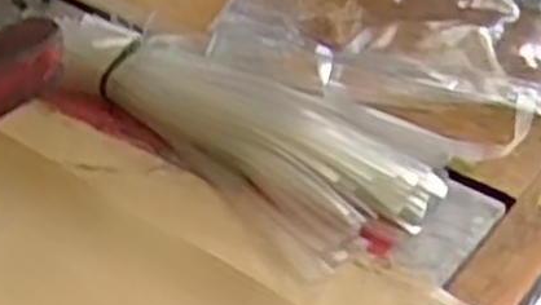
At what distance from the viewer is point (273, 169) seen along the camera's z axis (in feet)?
1.699

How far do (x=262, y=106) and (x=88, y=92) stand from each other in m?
0.101

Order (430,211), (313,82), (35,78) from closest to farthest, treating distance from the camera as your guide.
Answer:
(35,78)
(430,211)
(313,82)

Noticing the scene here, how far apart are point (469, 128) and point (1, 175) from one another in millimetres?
272

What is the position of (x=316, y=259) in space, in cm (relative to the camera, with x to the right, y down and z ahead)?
(2.2, 5.2, 48.5)

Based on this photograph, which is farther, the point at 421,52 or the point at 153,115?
the point at 421,52

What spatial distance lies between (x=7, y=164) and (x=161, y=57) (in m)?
0.117

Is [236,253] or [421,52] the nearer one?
[236,253]

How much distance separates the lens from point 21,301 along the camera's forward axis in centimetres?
45.0

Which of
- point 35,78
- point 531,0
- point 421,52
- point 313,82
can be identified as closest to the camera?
point 35,78

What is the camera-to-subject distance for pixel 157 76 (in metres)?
0.568

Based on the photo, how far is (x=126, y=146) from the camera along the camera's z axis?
0.547 meters

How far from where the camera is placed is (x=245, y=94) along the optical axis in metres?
0.562

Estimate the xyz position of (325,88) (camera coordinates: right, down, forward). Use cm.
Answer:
(3.2, -3.7, 57.9)

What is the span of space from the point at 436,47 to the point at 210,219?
230 mm

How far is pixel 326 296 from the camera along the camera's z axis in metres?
0.469

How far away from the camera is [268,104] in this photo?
1.829ft

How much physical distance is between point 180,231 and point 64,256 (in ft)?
0.188

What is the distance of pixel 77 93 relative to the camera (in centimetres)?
56.7

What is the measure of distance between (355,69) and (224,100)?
0.096 metres

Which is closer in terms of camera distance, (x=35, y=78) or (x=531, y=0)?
(x=35, y=78)

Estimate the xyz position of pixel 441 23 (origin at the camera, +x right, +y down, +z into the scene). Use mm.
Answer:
(117, -88, 679)

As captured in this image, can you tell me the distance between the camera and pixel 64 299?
0.451 meters
